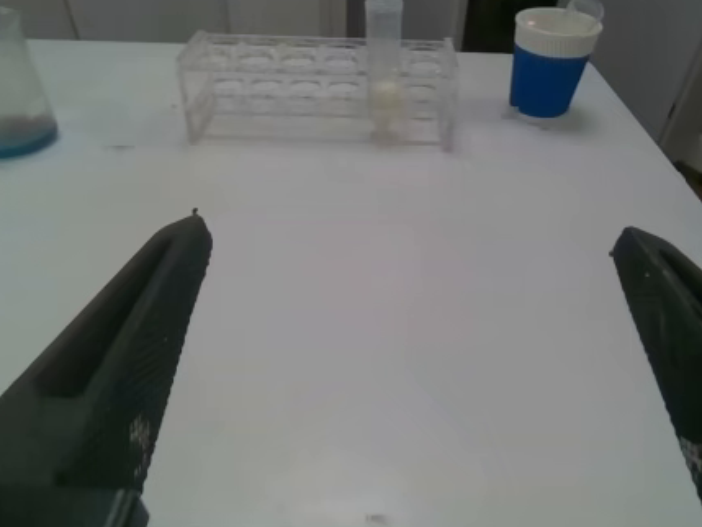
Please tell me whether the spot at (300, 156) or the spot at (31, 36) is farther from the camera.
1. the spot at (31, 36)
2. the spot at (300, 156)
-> 1. the spot at (31, 36)
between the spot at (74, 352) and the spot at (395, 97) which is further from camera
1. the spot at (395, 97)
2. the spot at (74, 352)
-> 1. the spot at (395, 97)
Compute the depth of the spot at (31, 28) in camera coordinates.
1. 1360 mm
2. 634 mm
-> 1. 1360 mm
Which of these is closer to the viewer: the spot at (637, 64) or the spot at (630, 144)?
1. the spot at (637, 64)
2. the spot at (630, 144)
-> 2. the spot at (630, 144)
